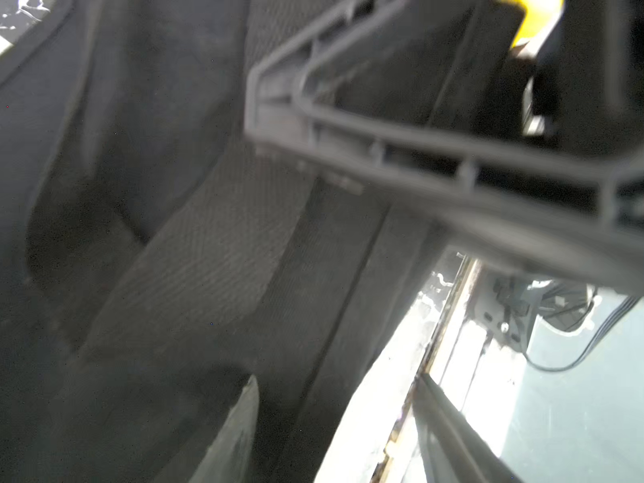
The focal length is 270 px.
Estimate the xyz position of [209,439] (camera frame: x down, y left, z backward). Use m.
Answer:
(0.044, 0.027, -0.067)

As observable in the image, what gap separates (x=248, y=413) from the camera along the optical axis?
85 mm

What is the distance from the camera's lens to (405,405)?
0.239 m

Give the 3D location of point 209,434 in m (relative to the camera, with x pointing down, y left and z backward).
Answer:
(0.044, 0.027, -0.069)

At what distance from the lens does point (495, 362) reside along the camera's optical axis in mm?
265

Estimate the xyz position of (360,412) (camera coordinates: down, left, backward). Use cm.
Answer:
(13.6, -3.3, -23.0)

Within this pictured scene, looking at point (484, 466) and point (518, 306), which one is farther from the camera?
point (518, 306)

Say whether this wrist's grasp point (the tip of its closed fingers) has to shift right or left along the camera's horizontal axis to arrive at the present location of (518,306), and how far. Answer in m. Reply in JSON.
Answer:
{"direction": "right", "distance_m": 0.205}

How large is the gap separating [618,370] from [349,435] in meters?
0.324

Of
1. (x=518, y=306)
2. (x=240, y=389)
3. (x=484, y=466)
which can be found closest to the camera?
(x=484, y=466)

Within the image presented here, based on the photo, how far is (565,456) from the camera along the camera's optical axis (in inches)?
9.97

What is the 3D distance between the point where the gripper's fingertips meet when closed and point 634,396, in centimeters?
41.2

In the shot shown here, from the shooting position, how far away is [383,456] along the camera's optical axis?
0.225m

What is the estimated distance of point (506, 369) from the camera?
0.871 feet

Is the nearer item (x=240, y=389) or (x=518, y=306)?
(x=240, y=389)

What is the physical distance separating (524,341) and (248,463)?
0.301 meters

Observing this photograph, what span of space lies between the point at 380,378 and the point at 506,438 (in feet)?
0.444

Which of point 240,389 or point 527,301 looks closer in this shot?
point 240,389

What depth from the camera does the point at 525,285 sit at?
0.284 m

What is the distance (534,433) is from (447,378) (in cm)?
10.1

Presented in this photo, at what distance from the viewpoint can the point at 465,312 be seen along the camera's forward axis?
273 millimetres

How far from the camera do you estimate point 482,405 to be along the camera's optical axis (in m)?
0.251

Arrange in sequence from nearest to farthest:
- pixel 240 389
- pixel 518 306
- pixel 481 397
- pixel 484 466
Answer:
pixel 484 466
pixel 240 389
pixel 481 397
pixel 518 306

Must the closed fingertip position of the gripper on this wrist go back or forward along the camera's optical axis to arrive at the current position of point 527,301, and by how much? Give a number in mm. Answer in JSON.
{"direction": "forward", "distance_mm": 186}

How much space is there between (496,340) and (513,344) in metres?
0.017

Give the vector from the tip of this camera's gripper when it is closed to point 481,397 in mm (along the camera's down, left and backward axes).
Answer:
(92, -148, -157)
